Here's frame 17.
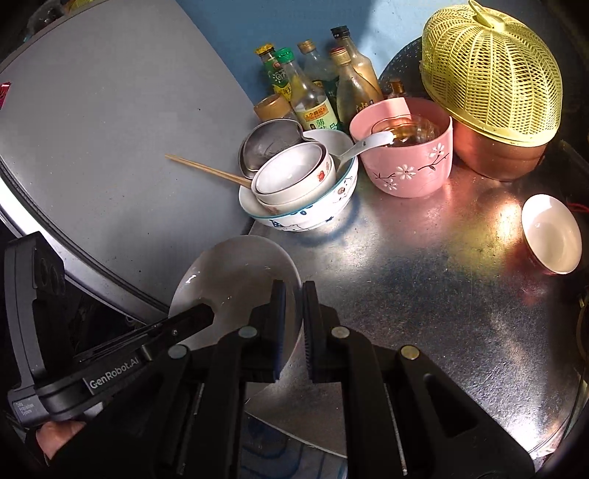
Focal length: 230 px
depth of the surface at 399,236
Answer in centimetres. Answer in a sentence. From the lens, the surface at 399,236 is about 28.6 centimetres away.
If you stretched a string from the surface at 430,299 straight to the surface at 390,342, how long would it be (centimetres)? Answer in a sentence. Taking depth into account, the surface at 430,299 and the surface at 390,342 are 6.8 centimetres apart.
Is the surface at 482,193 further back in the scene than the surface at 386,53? No.
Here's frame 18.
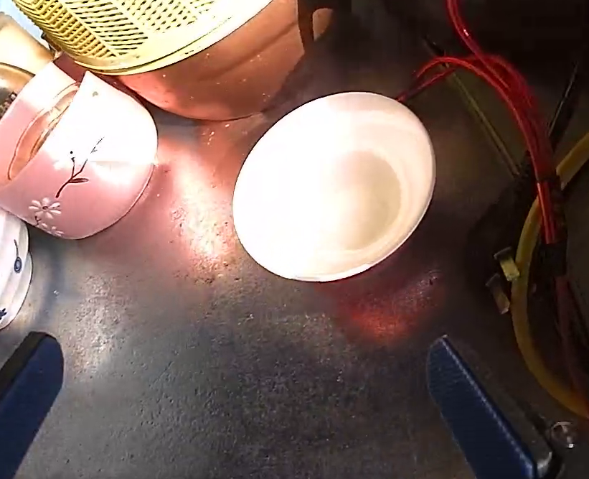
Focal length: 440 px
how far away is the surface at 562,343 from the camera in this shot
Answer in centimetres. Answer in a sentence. From the viewpoint of this photo, the surface at 562,343 is 16.8 centimetres away.
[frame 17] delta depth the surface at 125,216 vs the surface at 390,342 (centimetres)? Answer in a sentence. The distance from the camera to the surface at 125,216 exceeds that to the surface at 390,342 by 7.0 centimetres.
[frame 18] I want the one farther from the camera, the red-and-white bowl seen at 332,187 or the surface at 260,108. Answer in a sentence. Between the red-and-white bowl seen at 332,187 and the surface at 260,108, the one lying at greater depth is the surface at 260,108.
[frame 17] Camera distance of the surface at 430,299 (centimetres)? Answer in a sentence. The distance between the lens and the surface at 430,299 is 21.8 centimetres.
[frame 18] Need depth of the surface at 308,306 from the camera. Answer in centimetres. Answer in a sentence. The camera is separated from the surface at 308,306 by 25.0 centimetres.
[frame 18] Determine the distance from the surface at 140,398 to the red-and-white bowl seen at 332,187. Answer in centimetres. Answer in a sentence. The vector from the surface at 140,398 to the red-and-white bowl seen at 332,187 has a length of 18.6 centimetres.
